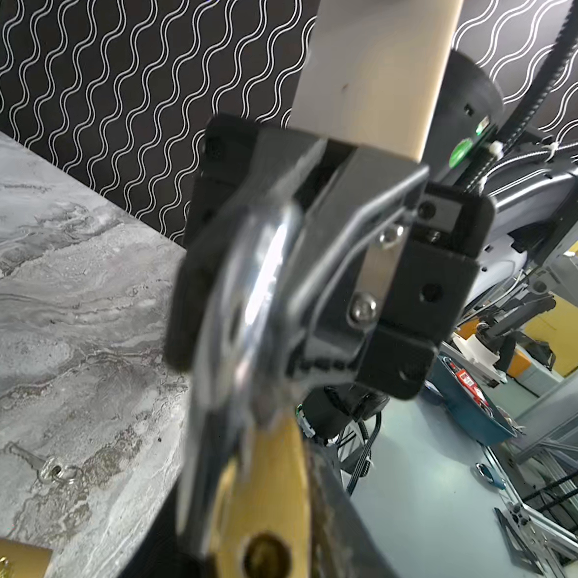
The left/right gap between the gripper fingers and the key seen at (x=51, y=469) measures 16.5 cm left.
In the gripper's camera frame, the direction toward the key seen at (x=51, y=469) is down.
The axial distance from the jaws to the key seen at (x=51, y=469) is 11.3 cm.
